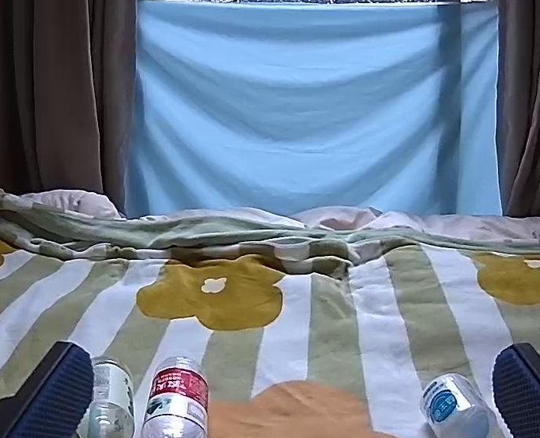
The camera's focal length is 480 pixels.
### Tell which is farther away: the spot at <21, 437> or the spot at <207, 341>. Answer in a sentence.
My answer is the spot at <207, 341>.

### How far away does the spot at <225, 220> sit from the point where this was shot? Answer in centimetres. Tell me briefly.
Approximately 96.7 centimeters.

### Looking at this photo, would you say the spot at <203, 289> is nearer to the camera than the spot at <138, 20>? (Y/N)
Y

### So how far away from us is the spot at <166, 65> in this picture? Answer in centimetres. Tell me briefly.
126.1 centimeters, roughly.

